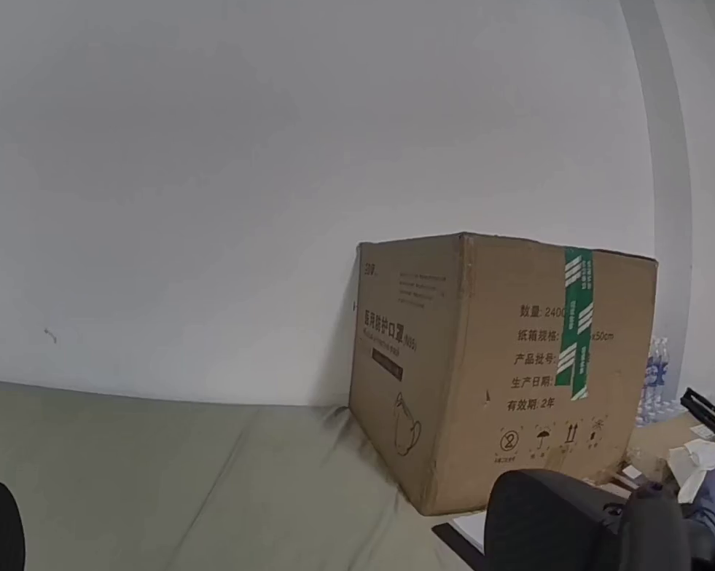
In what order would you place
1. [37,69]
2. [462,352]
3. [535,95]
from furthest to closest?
[535,95]
[37,69]
[462,352]

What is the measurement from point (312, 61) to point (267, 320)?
80.9cm

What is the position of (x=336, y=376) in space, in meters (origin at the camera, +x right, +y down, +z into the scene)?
(-0.059, 0.277, 1.247)

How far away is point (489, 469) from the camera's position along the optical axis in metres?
0.703

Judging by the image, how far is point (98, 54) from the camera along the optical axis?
976mm

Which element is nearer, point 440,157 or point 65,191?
point 65,191

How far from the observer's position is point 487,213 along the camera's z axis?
4.440 feet

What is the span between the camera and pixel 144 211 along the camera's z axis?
1.057 metres

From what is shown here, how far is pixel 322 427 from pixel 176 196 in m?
0.763

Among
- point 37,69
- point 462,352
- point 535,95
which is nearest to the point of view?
point 462,352

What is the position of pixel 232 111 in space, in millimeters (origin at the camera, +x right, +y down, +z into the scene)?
(-347, -517, 1112)

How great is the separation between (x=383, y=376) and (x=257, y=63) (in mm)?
966

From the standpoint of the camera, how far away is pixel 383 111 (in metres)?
1.238

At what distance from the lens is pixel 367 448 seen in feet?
3.133

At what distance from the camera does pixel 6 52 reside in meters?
0.871

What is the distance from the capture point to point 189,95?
1.072 meters

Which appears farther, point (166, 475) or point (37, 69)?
point (37, 69)

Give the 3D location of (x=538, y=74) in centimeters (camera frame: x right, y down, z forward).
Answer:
(73.6, -78.1, 140.0)

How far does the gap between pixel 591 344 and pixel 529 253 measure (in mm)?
238

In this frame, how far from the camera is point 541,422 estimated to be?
0.724 m

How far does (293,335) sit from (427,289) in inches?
21.36

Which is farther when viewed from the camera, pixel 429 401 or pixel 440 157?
pixel 440 157

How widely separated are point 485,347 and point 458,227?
2.339ft
